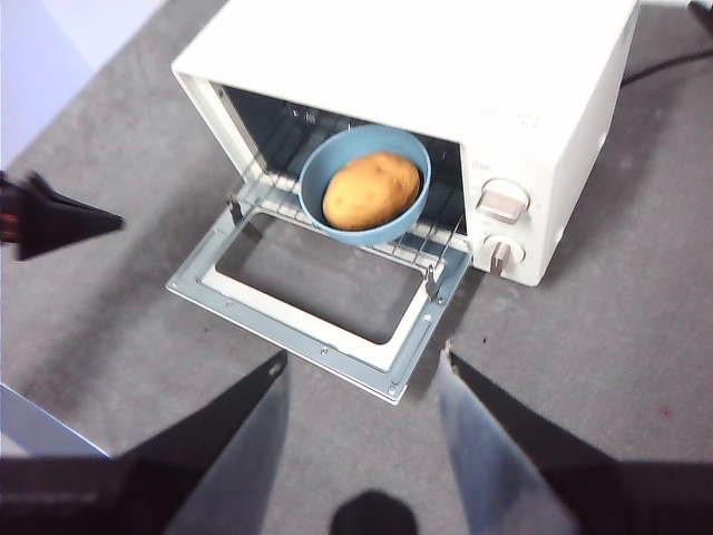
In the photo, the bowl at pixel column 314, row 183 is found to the left of the gripper.
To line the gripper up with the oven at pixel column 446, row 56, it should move 6.4 centimeters to the right and 8.3 centimeters up.
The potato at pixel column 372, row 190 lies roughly 31.2 centimeters from the fingertips.
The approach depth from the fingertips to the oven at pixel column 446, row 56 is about 31.1 centimeters.
